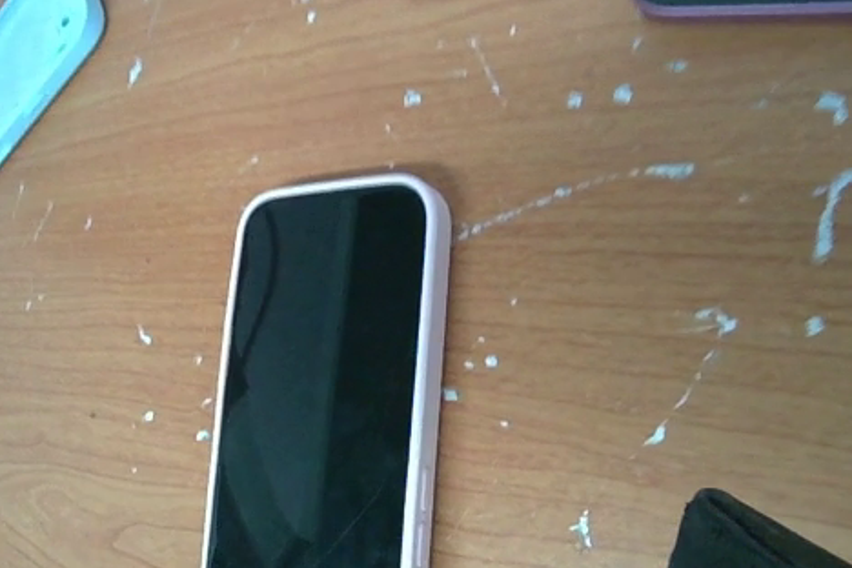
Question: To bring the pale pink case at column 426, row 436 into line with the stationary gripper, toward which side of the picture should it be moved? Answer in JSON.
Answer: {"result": "left"}

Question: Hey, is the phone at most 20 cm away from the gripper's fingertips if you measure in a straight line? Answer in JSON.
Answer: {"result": true}

